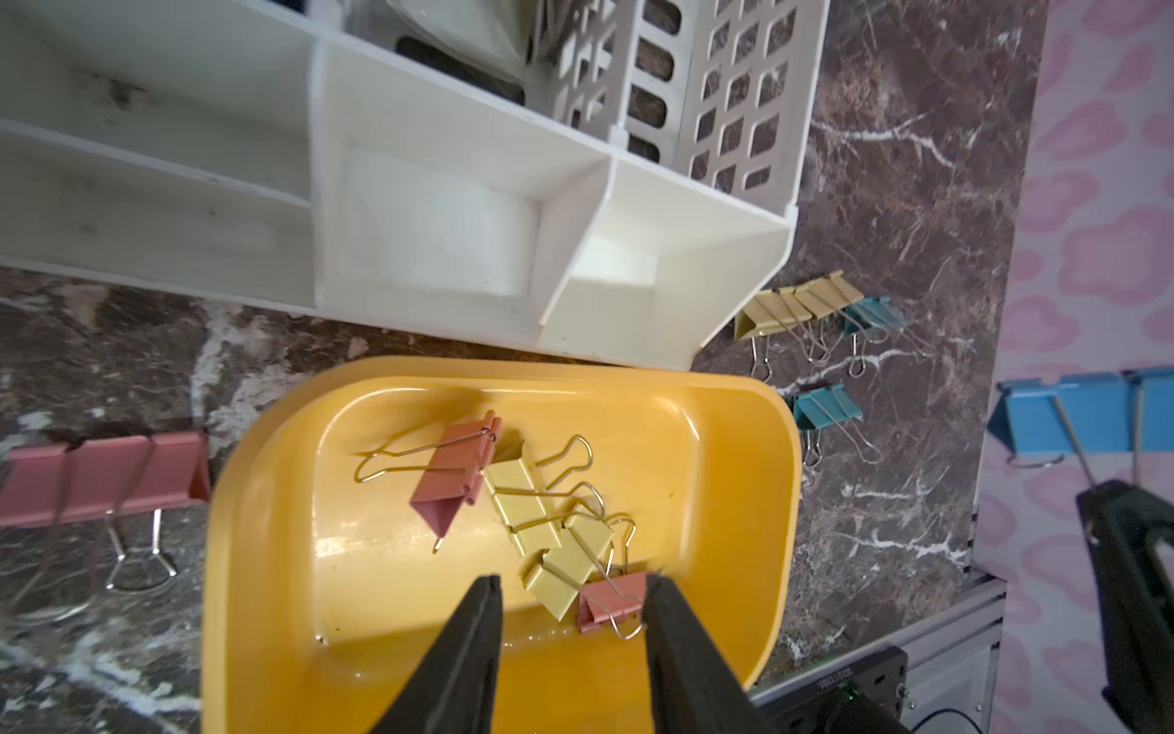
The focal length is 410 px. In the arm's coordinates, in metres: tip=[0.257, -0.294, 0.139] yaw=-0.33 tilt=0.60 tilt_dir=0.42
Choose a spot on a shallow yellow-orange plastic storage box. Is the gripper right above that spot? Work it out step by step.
Shallow yellow-orange plastic storage box: at (332, 594)
Going straight down, the gripper lands at: (464, 459)
Offset right in the image ≈ -0.060 m
Offset up in the image ≈ -0.051 m
Image right, in the arm's axes = (cos(yaw), sin(yaw)) = (cos(-0.33), sin(-0.33)) = (0.946, -0.324)
Image up, in the arm's axes = (-sin(yaw), cos(yaw)) = (0.324, 0.946)
Move = offset right × image right + offset up × image up = -0.060 × (0.946, -0.324) + (-0.051) × (0.324, 0.946) = (-0.073, -0.029) m
Goal = tip + move = (0.257, -0.294) + (-0.073, -0.029) = (0.184, -0.323) m
Length of the move = √((-0.073)² + (-0.029)²) = 0.079 m
Lined up (within 0.02 m)? 0.079 ≥ 0.02, so no
